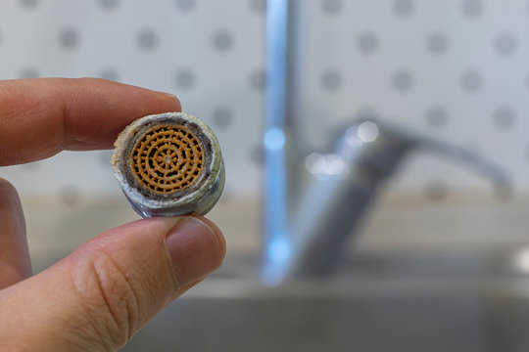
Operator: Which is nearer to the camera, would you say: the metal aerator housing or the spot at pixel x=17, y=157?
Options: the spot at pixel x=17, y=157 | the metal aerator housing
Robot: the metal aerator housing
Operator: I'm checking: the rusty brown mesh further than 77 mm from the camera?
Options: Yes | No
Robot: Yes
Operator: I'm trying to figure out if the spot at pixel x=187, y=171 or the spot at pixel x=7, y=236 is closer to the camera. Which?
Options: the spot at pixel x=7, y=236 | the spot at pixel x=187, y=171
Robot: the spot at pixel x=187, y=171
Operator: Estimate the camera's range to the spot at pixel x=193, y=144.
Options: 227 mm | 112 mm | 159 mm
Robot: 159 mm
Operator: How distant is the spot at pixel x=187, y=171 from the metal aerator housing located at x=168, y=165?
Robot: 4 mm
